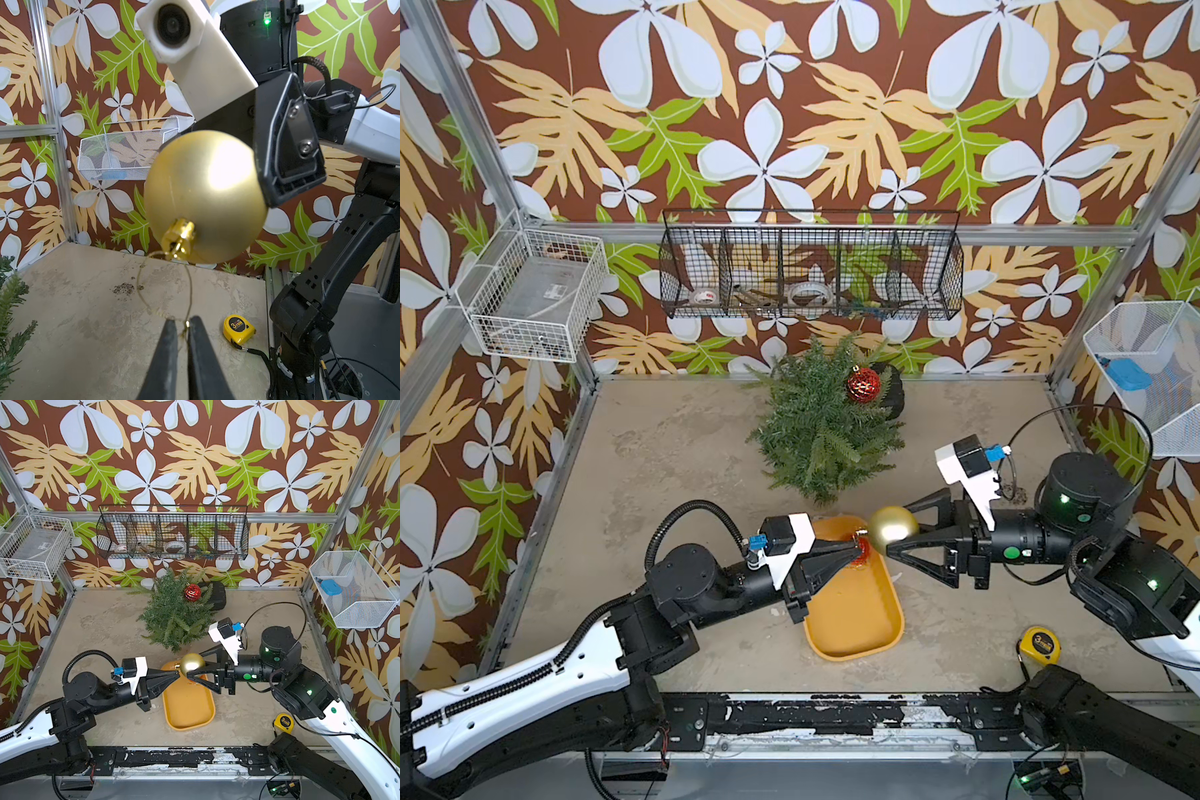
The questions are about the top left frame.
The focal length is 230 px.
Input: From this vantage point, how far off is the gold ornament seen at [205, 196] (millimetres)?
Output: 84 millimetres
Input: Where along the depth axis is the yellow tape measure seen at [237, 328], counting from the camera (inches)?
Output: 19.4 inches
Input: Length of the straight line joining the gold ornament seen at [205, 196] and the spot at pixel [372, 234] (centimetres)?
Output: 36.6 centimetres
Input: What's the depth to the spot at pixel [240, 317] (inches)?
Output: 20.5 inches
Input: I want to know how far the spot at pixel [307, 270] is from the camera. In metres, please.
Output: 0.394 metres
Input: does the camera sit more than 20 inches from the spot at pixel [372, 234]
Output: no
